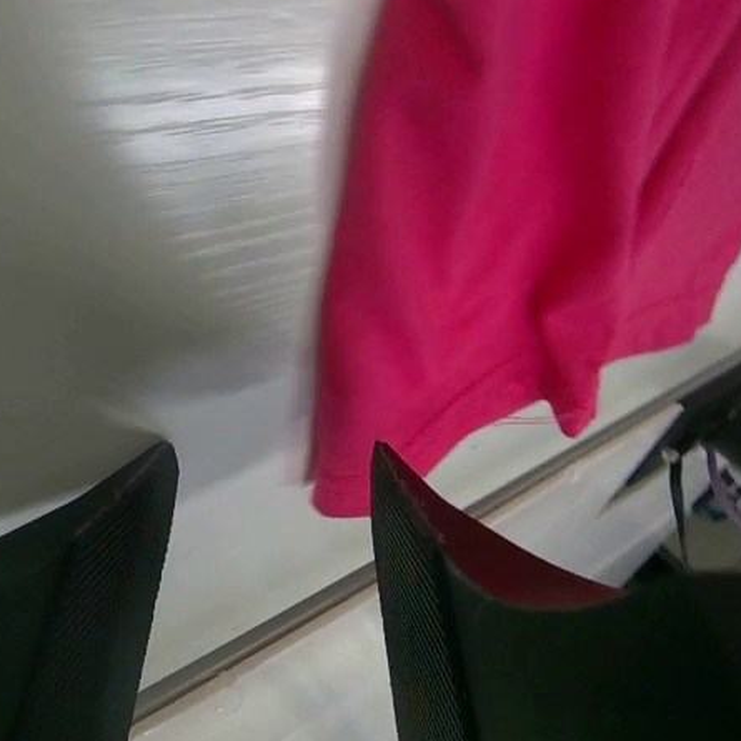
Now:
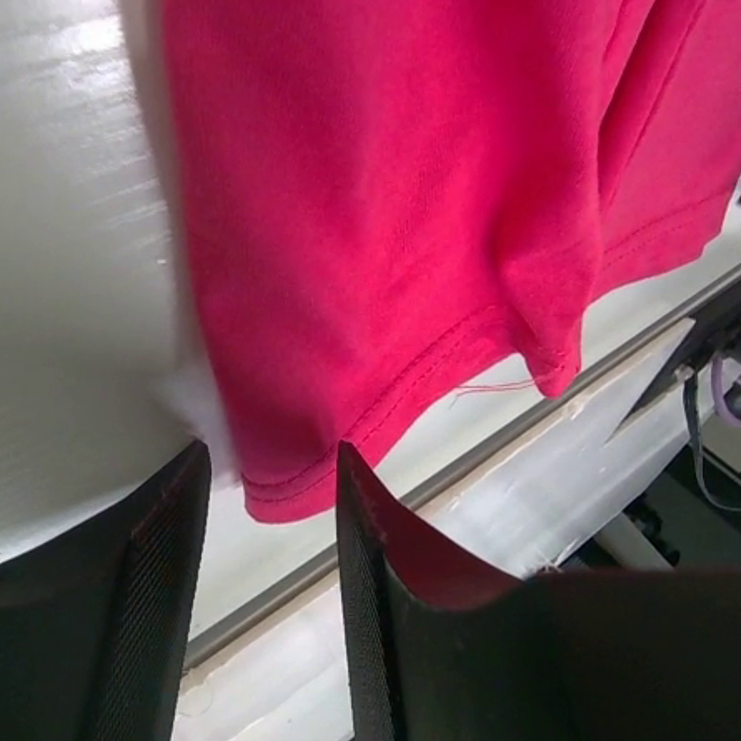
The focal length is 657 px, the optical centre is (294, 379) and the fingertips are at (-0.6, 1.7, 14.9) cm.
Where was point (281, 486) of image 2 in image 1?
[355, 478]
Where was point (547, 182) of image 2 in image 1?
[591, 246]
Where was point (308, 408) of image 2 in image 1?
[381, 414]
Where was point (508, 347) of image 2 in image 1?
[536, 393]
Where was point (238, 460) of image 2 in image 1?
[316, 453]
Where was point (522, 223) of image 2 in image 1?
[564, 281]
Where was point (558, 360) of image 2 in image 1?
[581, 402]
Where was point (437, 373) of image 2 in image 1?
[478, 406]
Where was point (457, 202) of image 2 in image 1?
[515, 260]
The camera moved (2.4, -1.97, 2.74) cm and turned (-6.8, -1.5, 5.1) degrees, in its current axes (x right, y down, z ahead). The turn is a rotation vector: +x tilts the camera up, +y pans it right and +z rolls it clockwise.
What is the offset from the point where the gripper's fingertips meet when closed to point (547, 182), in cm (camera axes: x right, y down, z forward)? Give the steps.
In image 1: (591, 246)
Lens distortion: small
With the camera's turn undone = (591, 246) rotated by (6.8, 1.5, -5.1) degrees = (605, 132)
Disparity in x = 605 - 547 = 58 px
Pixels from centre = 605 - 294 = 311 px
Depth = (focal length × move right - pixels from centre × move ahead) / disparity = (657 × 2.4 - 311 × 2.74) / 58 = (1576.8 - 852.14) / 58 = 724.66 / 58 = 12.5 cm
Right of the camera = (x - centre x) × depth / focal length = (547 - 294) × 12.5 / 657 = 4.8 cm
Down from the camera = (y - centre y) × depth / focal length = (182 - 379) × 12.5 / 657 = -3.7 cm
From the fingertips = (right, down, depth) - fingertips = (4.8, -3.7, 12.5) - (-0.6, 1.7, 14.9) = (5.4, -5.4, -2.4) cm
Would closing now pinch that exact spot? no
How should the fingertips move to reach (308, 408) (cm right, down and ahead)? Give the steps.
In image 1: (381, 414)
Lens distortion: small
With the camera's turn undone = (381, 414) rotated by (6.8, 1.5, -5.1) degrees = (398, 327)
Disparity in x = 398 - 308 = 90 px
Pixels from centre = 398 - 294 = 104 px
Depth = (focal length × move right - pixels from centre × move ahead) / disparity = (657 × 2.4 - 104 × 2.74) / 90 = (1576.8 - 284.96) / 90 = 1291.84 / 90 = 14.4 cm
Right of the camera = (x - centre x) × depth / focal length = (308 - 294) × 14.4 / 657 = 0.3 cm
Down from the camera = (y - centre y) × depth / focal length = (408 - 379) × 14.4 / 657 = 0.6 cm
From the fingertips = (right, down, depth) - fingertips = (0.3, 0.6, 14.4) - (-0.6, 1.7, 14.9) = (0.9, -1.1, -0.5) cm
Would closing now pinch that exact spot? maybe
